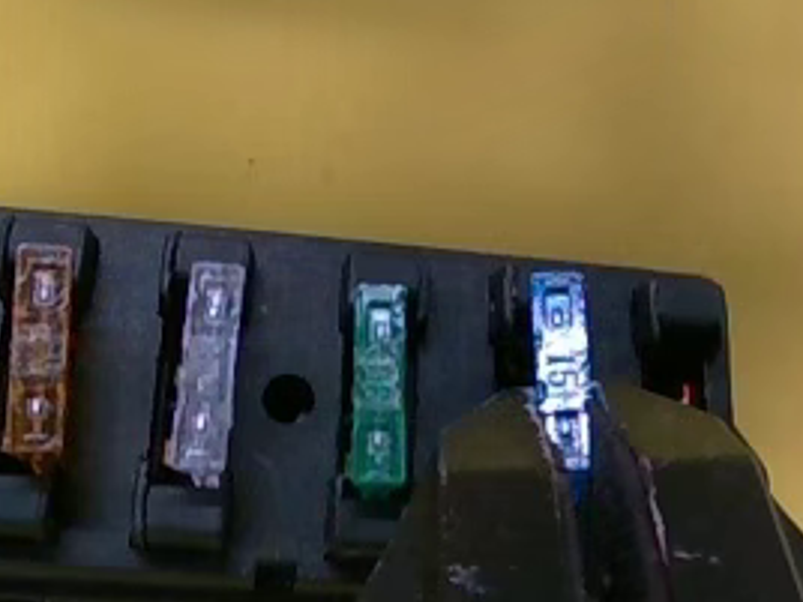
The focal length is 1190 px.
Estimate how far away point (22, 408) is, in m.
0.102
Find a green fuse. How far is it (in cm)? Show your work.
Location: (379, 384)
Edge pixels: (375, 498), (383, 286)
Size in pixels = √((383 − 375)² + (498 − 286)²) = 212 px
Actual size ≈ 2.1 cm
Distance from the camera = focal length × actual size / size in pixels = 1190 × 2.1 / 212 = 11.8 cm
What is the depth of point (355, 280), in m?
0.117
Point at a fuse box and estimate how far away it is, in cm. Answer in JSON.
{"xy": [118, 453], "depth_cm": 10.7}
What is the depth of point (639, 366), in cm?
12.2
